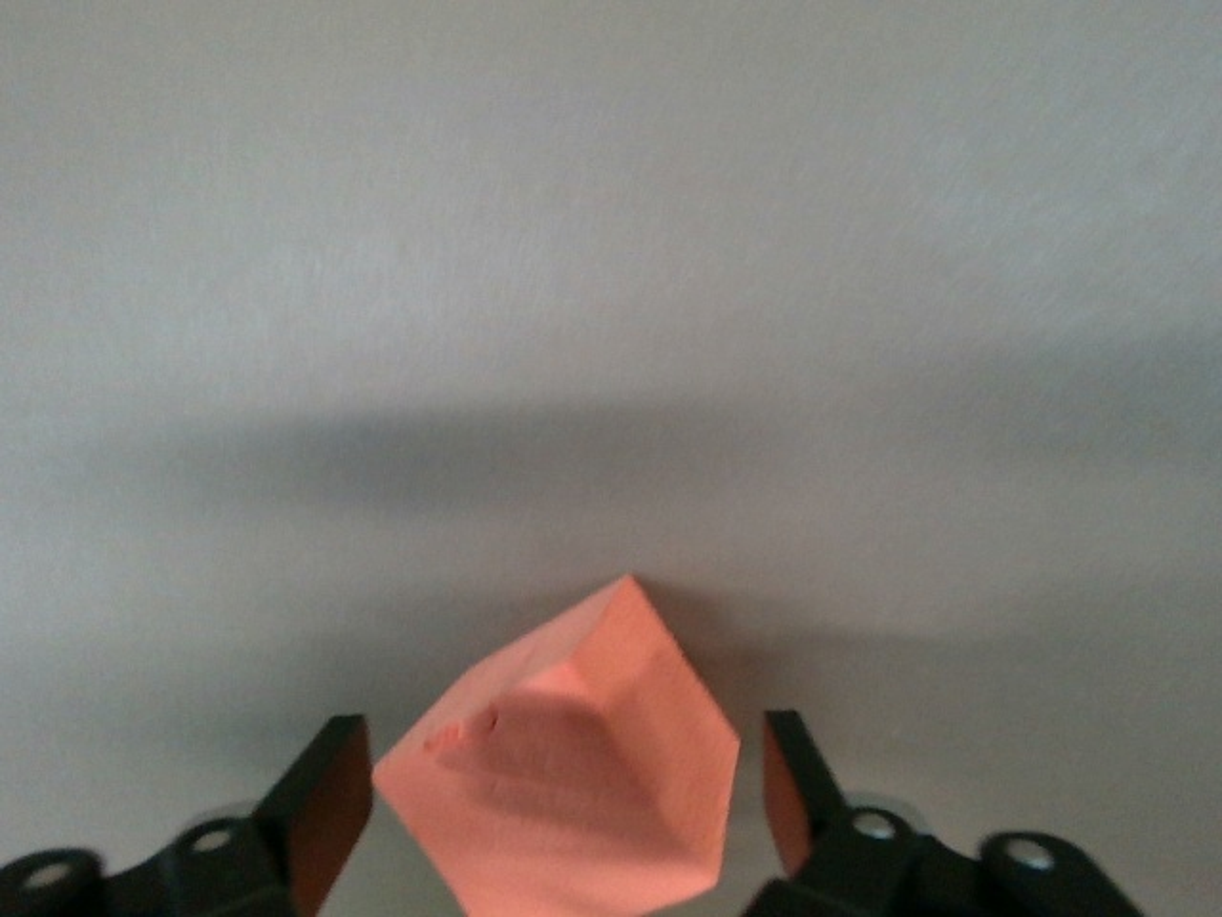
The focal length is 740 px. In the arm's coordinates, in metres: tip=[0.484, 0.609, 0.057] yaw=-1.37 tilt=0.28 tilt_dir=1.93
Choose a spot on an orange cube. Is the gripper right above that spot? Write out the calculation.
Orange cube: pixel (571, 774)
Spot straight below the gripper: (567, 730)
Error right in the picture: about 0.005 m
Error up in the picture: about -0.003 m
Picture right, in the arm's axes = (cos(yaw), sin(yaw)) = (cos(-1.37), sin(-1.37)) = (0.199, -0.980)
Picture up, in the arm's axes = (-sin(yaw), cos(yaw)) = (0.980, 0.199)
Move = error right * picture right + error up * picture up = 0.005 * (0.199, -0.980) + (-0.003) * (0.980, 0.199) = (-0.002, -0.005) m
New position = tip + move = (0.484, 0.609) + (-0.002, -0.005) = (0.482, 0.604) m
Length of the move = sqrt((-0.002)^2 + (-0.005)^2) = 0.005 m
Lined up (within 0.02 m)? 0.005 < 0.02, so yes
